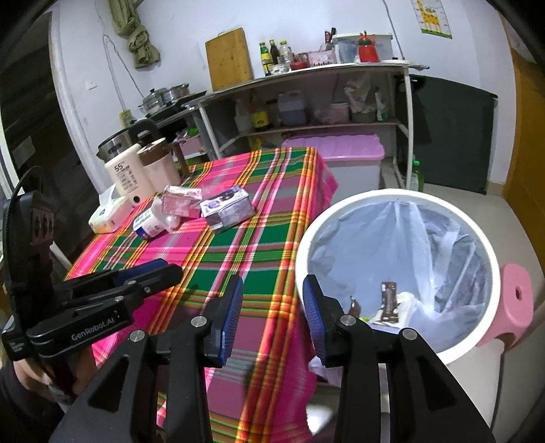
From the viewpoint of this photo, the surface at <161, 102> is 1.035 metres away.
From the viewpoint of this photo, the surface at <325, 108> is 1.004 metres away.
From the viewpoint of this photo, the surface at <248, 62> is 1.009 metres away.
From the viewpoint of this photo, the surface at <384, 136> is 1.075 metres away.
From the viewpoint of this photo, the surface at <380, 84> is 0.847 metres away.
From the viewpoint of this photo, the surface at <179, 122> is 1.111 metres away.
Seen from the camera, the surface at <416, 150> lies at a depth of 0.938 metres.
